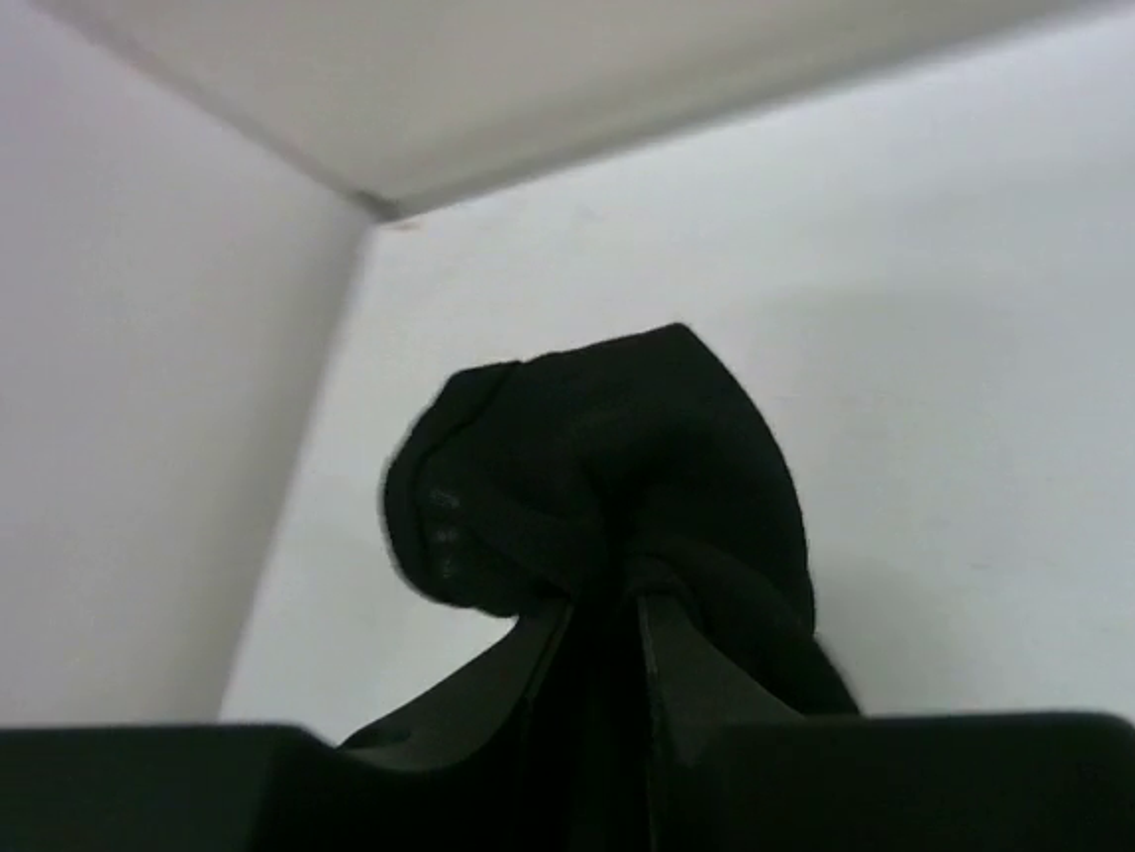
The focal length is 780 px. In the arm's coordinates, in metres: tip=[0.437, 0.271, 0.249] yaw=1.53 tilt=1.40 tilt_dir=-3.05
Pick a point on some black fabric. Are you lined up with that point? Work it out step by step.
Black fabric: pixel (569, 474)
Going straight down, the gripper lands at: (611, 583)
Gap right in the image ~ 0.004 m
Gap up in the image ~ 0.014 m
Image right, in the arm's axes = (cos(yaw), sin(yaw)) = (cos(1.53), sin(1.53)) = (0.041, 0.999)
Image up, in the arm's axes = (-sin(yaw), cos(yaw)) = (-0.999, 0.041)
Move = gap right * image right + gap up * image up = 0.004 * (0.041, 0.999) + 0.014 * (-0.999, 0.041) = (-0.014, 0.005) m
Goal = tip + move = (0.437, 0.271) + (-0.014, 0.005) = (0.423, 0.276) m
Length of the move = sqrt((-0.014)**2 + 0.005**2) = 0.015 m
Lined up (within 0.02 m)? 0.015 < 0.02, so yes
